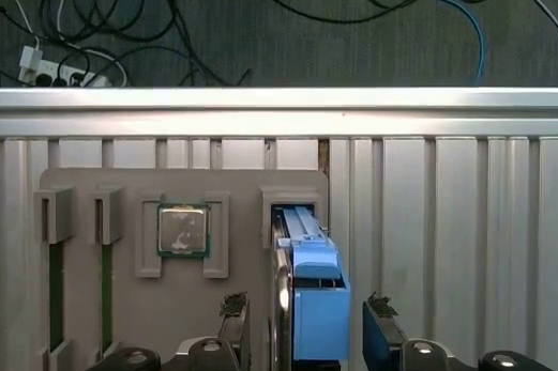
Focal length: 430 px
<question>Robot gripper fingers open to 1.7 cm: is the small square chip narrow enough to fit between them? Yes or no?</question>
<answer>no</answer>
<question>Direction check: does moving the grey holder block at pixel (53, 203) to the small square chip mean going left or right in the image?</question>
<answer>right</answer>
